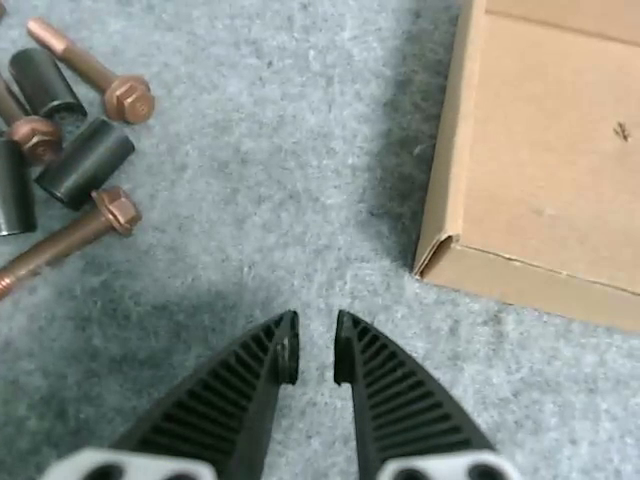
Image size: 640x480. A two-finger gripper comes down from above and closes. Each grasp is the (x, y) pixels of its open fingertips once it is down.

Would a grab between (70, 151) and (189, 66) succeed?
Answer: No

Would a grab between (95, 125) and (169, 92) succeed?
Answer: No

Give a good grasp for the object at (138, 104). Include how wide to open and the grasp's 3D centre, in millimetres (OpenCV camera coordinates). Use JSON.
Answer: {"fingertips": [[106, 85], [163, 131]], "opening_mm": 34, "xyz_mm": [-80, -54, 185]}

